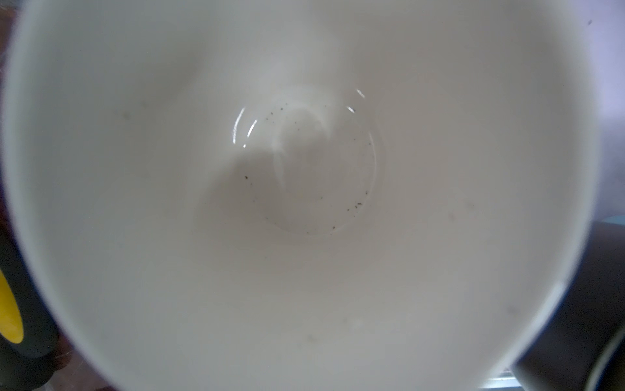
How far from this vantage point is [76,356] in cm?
18.8

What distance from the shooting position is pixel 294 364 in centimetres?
5.4

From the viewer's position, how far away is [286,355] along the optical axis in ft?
0.182

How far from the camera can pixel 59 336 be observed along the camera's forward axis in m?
0.184

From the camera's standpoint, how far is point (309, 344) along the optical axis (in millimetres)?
59

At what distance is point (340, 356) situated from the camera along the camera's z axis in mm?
55

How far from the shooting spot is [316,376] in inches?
2.03
